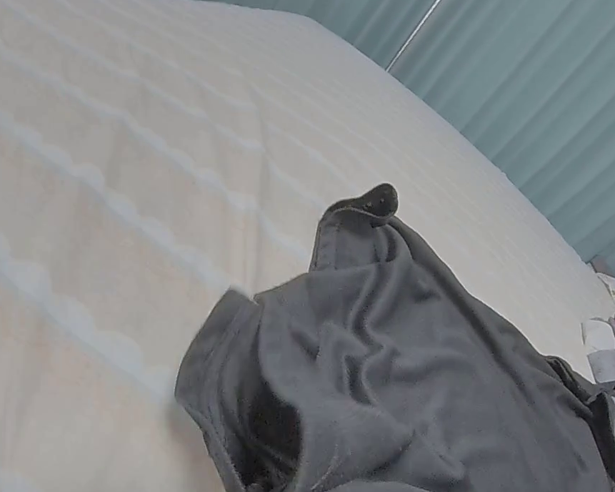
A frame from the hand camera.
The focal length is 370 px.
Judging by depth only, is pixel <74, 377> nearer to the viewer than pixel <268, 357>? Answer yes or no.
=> yes
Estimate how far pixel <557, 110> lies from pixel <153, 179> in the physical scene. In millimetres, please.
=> 1713 millimeters
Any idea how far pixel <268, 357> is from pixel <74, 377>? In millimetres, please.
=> 88 millimeters
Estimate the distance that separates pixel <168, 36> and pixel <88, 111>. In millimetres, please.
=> 260 millimeters
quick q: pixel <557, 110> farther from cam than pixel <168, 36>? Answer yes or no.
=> yes
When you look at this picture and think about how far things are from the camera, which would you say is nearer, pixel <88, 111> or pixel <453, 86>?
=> pixel <88, 111>
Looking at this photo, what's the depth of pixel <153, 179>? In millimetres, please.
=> 238 millimeters
